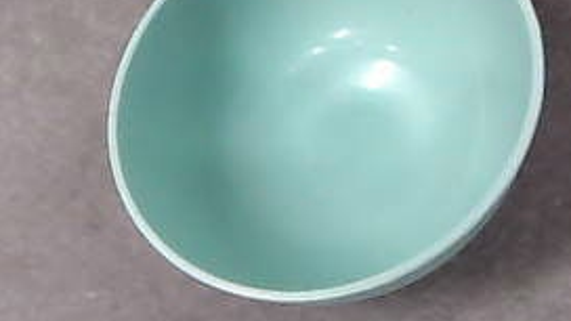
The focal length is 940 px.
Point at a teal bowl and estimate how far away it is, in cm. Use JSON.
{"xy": [326, 103], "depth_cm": 31.1}
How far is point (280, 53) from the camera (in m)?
0.309
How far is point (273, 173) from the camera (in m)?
0.309
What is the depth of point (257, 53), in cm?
30.7
